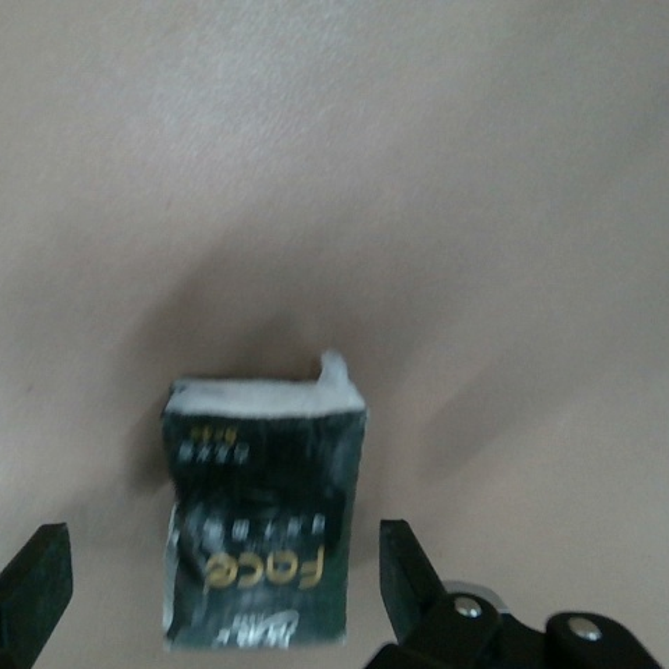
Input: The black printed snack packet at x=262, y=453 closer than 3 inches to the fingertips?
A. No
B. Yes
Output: B. Yes
